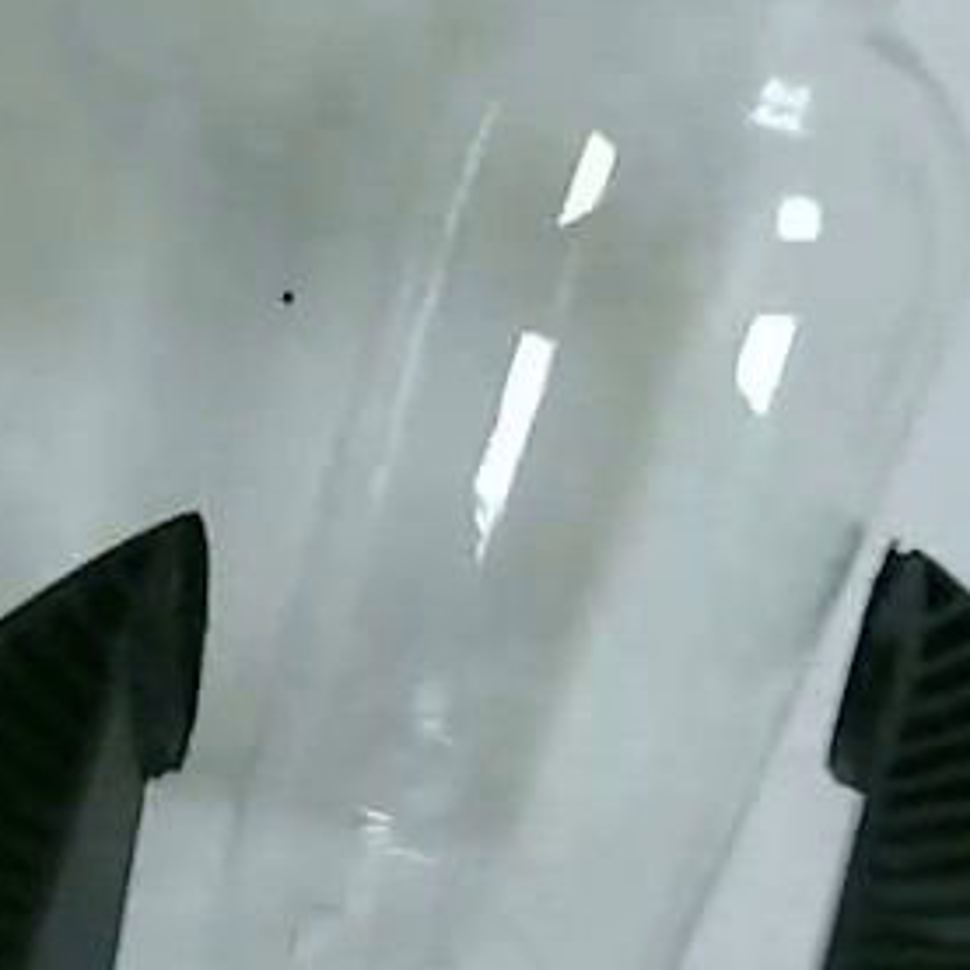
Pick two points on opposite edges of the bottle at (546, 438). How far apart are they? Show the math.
Physical span ≈ 5.3 cm
Opposite edges: (366, 380), (862, 542)
Span in the image = √((862 - 366)² + (542 - 380)²) = 522 px
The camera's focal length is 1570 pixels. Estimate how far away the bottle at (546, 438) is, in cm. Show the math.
Depth = focal length × physical span / span in the image = 1570 × 5.3 / 522 = 15.9 cm
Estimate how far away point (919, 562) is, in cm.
12.7
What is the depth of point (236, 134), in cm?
14.2
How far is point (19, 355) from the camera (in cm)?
14.8
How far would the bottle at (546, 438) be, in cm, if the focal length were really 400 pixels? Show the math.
Depth = focal length × physical span / span in the image = 400 × 5.3 / 522 = 4.1 cm
